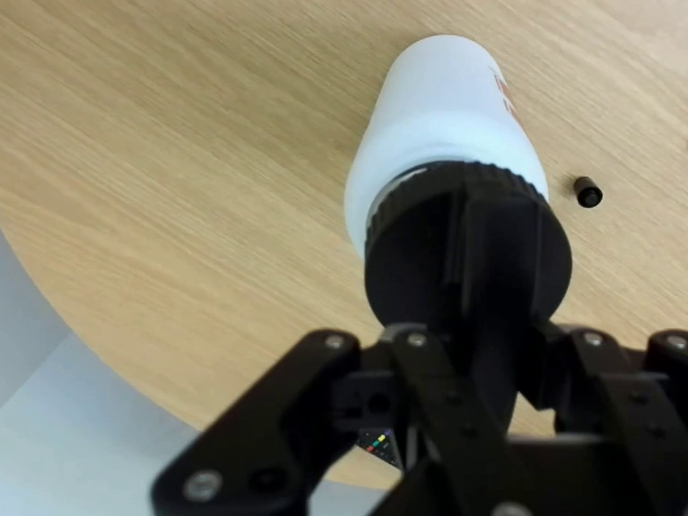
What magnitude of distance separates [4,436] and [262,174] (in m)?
0.758

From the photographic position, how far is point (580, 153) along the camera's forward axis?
408mm

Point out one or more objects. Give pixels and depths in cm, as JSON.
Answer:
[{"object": "small black cap", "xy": [587, 191], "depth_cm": 40.2}]

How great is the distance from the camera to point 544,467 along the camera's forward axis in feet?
0.288

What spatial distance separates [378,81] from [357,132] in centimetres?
4.3

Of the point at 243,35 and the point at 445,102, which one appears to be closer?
the point at 445,102

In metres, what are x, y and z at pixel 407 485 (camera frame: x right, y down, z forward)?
(0.010, 0.037, 0.087)

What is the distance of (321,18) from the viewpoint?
0.390 m

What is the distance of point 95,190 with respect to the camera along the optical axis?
49.4cm

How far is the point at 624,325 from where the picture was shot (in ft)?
1.568

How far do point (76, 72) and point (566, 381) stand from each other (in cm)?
45.7

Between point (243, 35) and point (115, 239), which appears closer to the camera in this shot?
point (243, 35)

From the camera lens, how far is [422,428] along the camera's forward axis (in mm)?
97

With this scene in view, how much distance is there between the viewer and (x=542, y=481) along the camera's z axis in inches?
3.28

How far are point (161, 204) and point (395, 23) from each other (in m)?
0.257

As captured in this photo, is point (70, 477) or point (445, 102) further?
point (70, 477)

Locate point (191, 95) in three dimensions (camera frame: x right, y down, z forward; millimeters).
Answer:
(-120, -129, 436)

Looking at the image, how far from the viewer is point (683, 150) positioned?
0.393 metres
